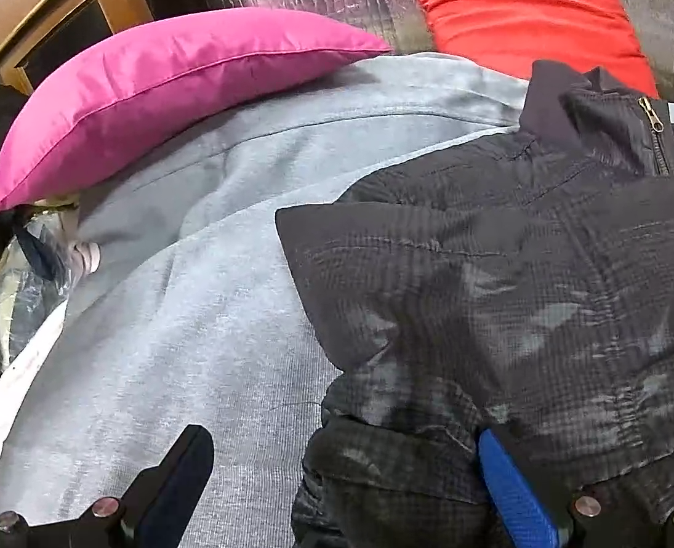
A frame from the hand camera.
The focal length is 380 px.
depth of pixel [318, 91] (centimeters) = 35
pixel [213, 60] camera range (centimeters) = 28
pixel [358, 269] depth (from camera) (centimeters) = 17
